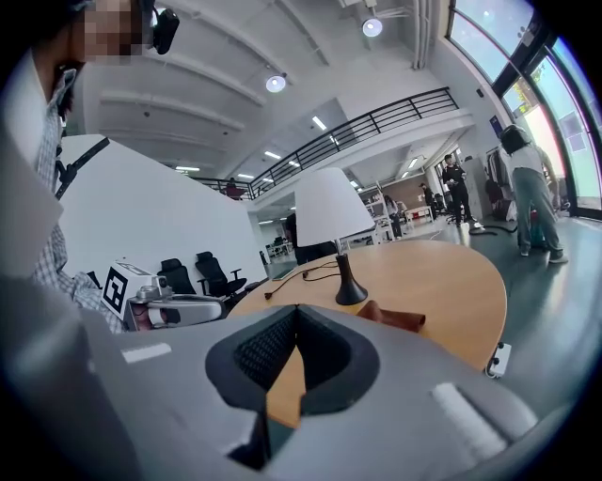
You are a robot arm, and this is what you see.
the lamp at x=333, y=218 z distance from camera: 1 foot
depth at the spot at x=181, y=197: 7 feet
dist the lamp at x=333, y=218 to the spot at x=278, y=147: 20 feet
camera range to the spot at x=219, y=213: 9 feet
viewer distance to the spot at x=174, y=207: 6 feet
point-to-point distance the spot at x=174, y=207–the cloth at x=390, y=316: 9 feet
